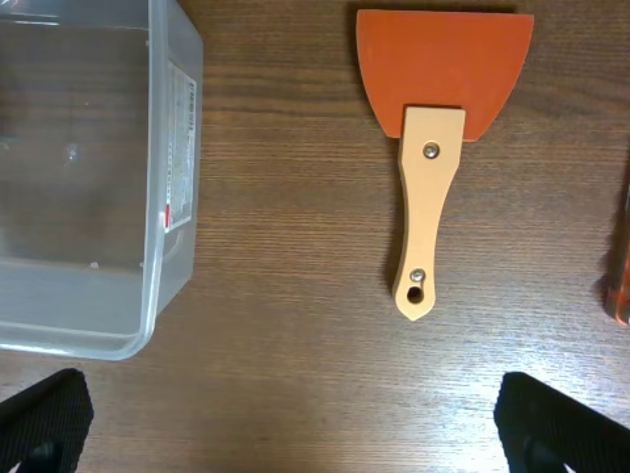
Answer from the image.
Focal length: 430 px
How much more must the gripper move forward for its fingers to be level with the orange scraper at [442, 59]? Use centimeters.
Approx. 19.4 centimeters
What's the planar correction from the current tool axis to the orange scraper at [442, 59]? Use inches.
Right: 3.5 inches / up: 2.4 inches
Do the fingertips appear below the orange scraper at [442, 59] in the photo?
Yes
